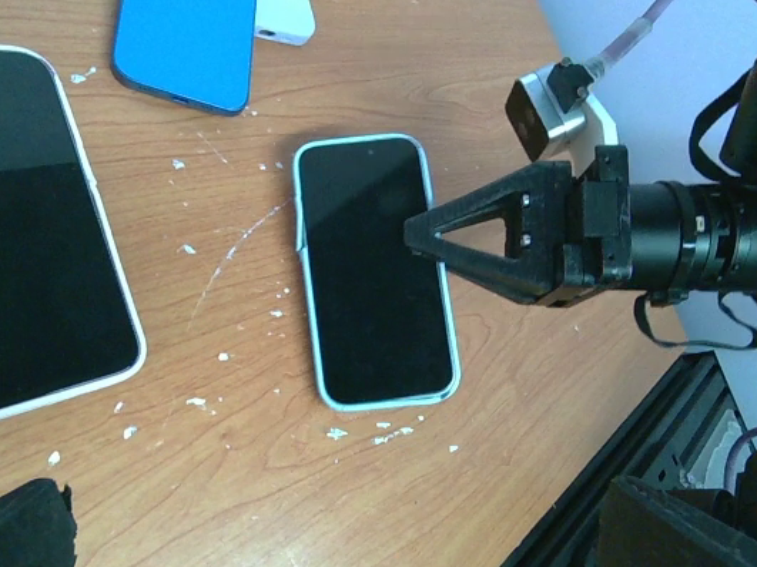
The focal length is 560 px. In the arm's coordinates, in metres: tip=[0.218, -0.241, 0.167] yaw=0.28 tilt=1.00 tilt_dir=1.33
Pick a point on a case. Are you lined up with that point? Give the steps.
Case: at (431, 399)
Spot straight below the gripper: (79, 524)
Offset right in the image ≈ 0.158 m
Offset up in the image ≈ 0.064 m
Image right, in the arm's axes = (cos(yaw), sin(yaw)) = (cos(0.28), sin(0.28)) = (0.961, 0.276)
Image up, in the arm's axes = (-sin(yaw), cos(yaw)) = (-0.276, 0.961)
Move = offset right × image right + offset up × image up = 0.158 × (0.961, 0.276) + 0.064 × (-0.276, 0.961) = (0.134, 0.105) m
New position = tip + move = (0.218, -0.241) + (0.134, 0.105) = (0.352, -0.136) m
Distance to move = √(0.134² + 0.105²) = 0.170 m
Lined up (within 0.02 m)? 0.170 ≥ 0.02, so no
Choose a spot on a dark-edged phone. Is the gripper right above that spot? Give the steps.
Dark-edged phone: at (183, 50)
Spot straight below the gripper: (79, 524)
Offset right in the image ≈ 0.009 m
Offset up in the image ≈ 0.230 m
Image right, in the arm's axes = (cos(yaw), sin(yaw)) = (cos(0.28), sin(0.28)) = (0.961, 0.276)
Image up, in the arm's axes = (-sin(yaw), cos(yaw)) = (-0.276, 0.961)
Move = offset right × image right + offset up × image up = 0.009 × (0.961, 0.276) + 0.230 × (-0.276, 0.961) = (-0.055, 0.224) m
New position = tip + move = (0.218, -0.241) + (-0.055, 0.224) = (0.163, -0.017) m
Distance to move = √((-0.055)² + 0.224²) = 0.231 m
Lined up (within 0.02 m)? 0.231 ≥ 0.02, so no
